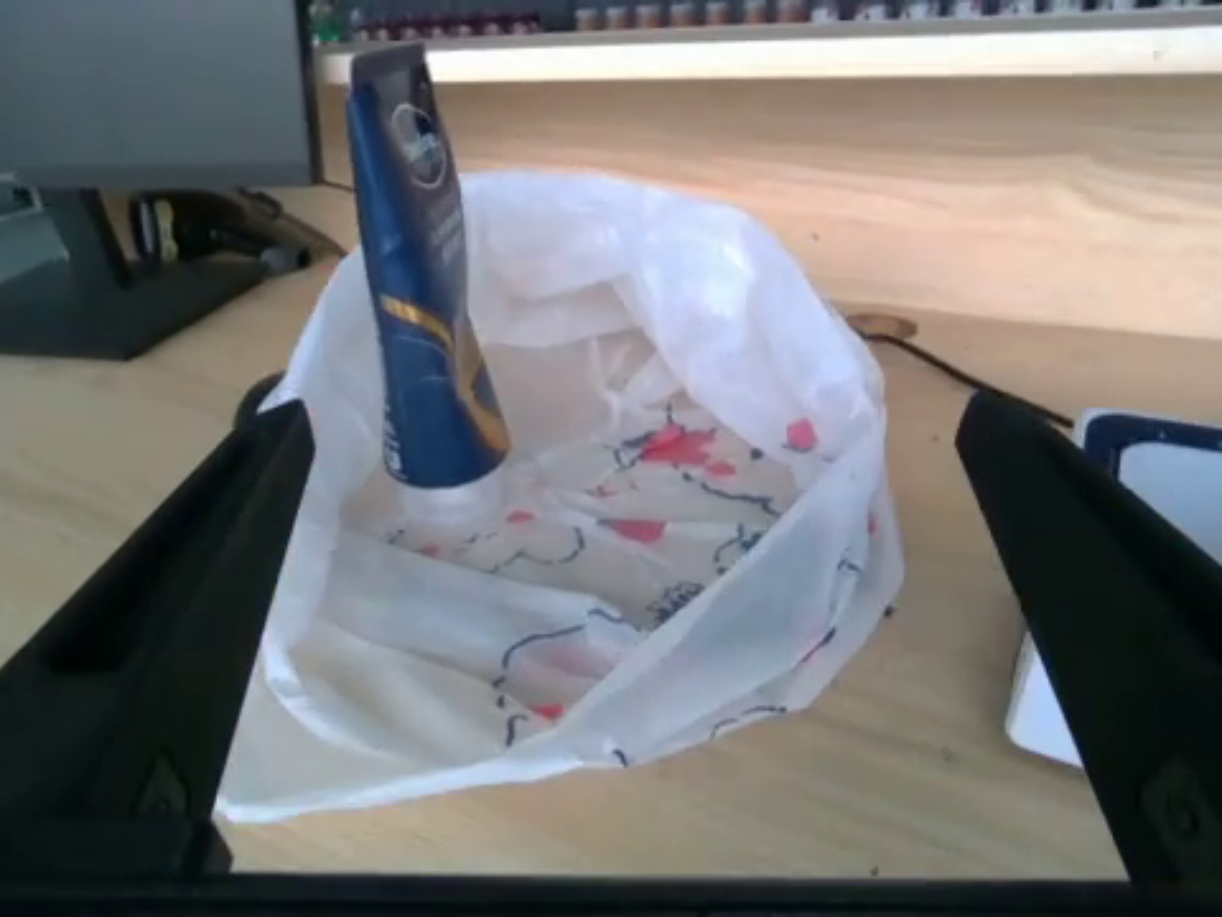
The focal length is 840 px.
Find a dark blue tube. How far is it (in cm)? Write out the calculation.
Position in the image: (426, 291)
Edge pixels: (370, 53), (453, 488)
Apparent size = sqrt((453 - 370)**2 + (488 - 53)**2) = 443 px
True size ~ 17.3 cm
Depth = focal length * true size / apparent size = 840 * 17.3 / 443 = 32.8 cm
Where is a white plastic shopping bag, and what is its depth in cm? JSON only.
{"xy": [762, 551], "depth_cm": 29.9}
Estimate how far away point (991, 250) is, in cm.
52.8
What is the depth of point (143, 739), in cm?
7.3
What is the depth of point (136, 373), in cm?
58.0
